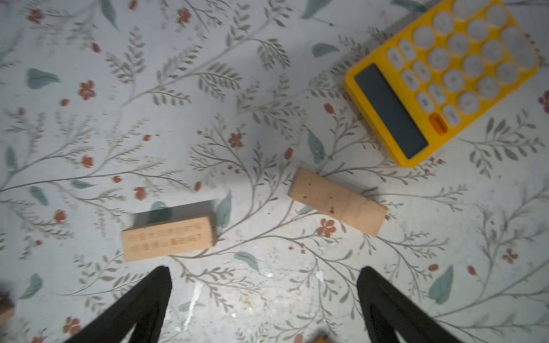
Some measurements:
The yellow calculator located at (x=462, y=56), the plain tan wooden bar located at (x=332, y=199): which is nearer to the fingertips?
Answer: the plain tan wooden bar
